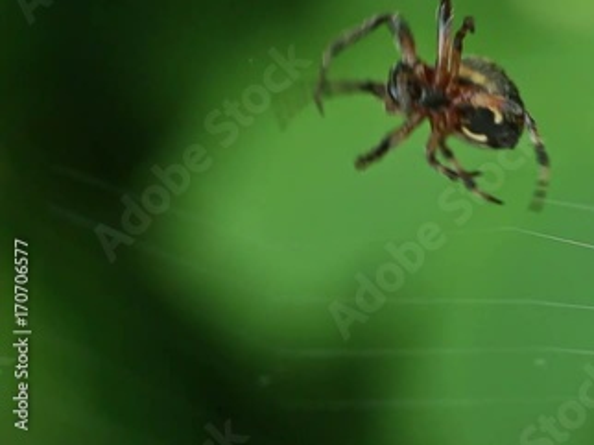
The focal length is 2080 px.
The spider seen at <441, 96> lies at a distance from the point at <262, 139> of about 13 millimeters.
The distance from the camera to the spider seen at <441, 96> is 126 millimeters.
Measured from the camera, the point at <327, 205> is 133 millimeters away.
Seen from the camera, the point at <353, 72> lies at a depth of 132 millimeters.
